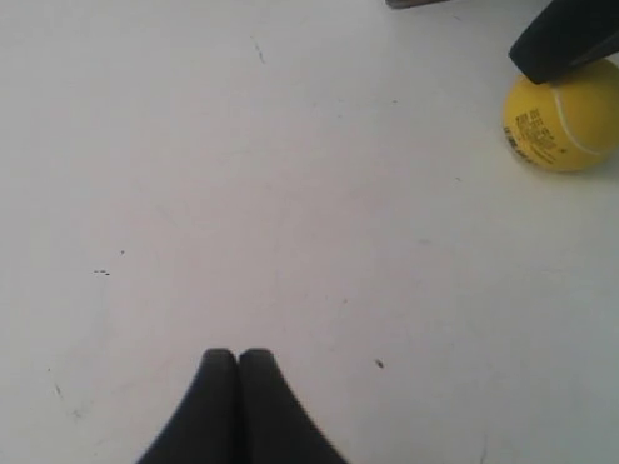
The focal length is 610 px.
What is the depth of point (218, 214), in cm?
31.6
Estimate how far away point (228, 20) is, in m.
0.471
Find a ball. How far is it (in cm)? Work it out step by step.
Location: (565, 115)
Edges: (561, 79), (578, 170)
Span in pixels = sqrt((578 - 561)**2 + (170 - 79)**2) = 93 px
Real span ~ 4.5 cm
Depth = focal length * real span / span in pixels = 610 * 4.5 / 93 = 29.5 cm
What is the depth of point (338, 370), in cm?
24.1
